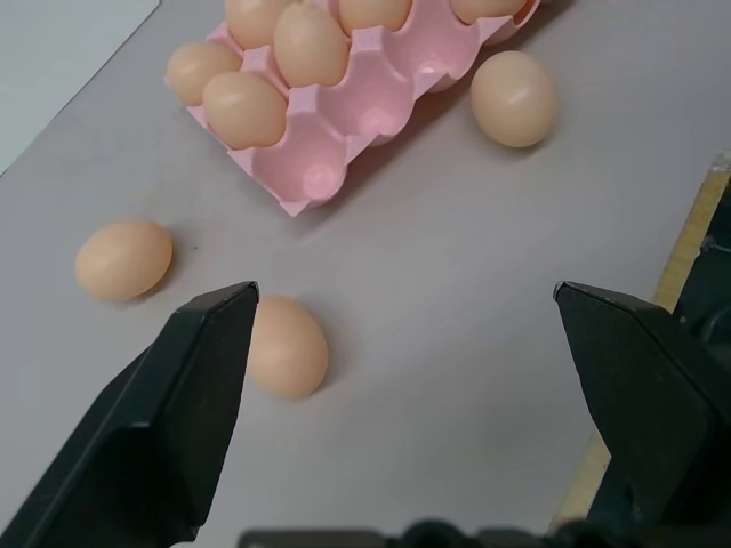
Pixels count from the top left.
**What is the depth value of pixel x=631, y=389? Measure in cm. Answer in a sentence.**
Relative to the camera, pixel x=631, y=389 sits at a depth of 7.5 centimeters.

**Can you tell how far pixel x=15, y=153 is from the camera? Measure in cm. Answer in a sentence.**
The estimated depth of pixel x=15, y=153 from the camera is 30.7 centimeters.

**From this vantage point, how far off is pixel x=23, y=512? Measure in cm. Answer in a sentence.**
From where the picture was taken, pixel x=23, y=512 is about 5.2 centimeters away.

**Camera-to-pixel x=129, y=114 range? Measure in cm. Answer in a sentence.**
The distance between the lens and pixel x=129, y=114 is 29.8 centimeters.

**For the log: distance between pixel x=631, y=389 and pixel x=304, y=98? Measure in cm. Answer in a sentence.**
The vector from pixel x=631, y=389 to pixel x=304, y=98 has a length of 20.1 centimeters.

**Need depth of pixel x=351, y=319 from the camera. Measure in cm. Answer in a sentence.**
Pixel x=351, y=319 has a depth from the camera of 21.4 centimeters.

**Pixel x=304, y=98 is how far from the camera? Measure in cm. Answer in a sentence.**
The distance between the camera and pixel x=304, y=98 comes out to 22.6 centimeters.

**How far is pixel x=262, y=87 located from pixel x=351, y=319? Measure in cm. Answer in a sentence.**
The straight-line distance between pixel x=262, y=87 and pixel x=351, y=319 is 12.8 centimeters.

